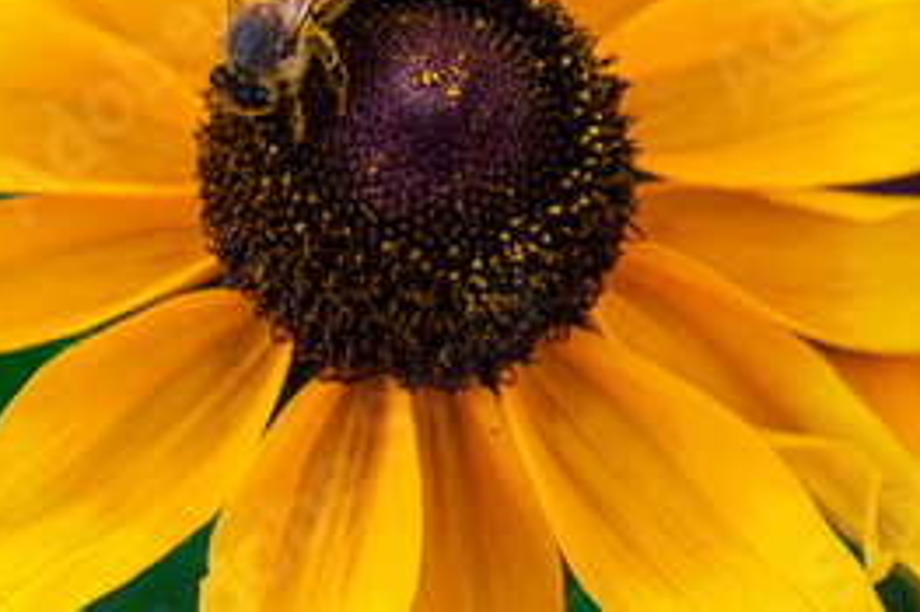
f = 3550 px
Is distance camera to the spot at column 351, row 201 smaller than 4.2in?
No.
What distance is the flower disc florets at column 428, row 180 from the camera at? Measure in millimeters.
170mm.
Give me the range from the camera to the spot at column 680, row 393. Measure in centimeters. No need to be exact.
Somewhere near 17cm.
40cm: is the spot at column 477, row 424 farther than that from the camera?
No.
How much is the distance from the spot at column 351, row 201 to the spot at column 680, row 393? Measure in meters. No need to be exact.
roughly 0.02m
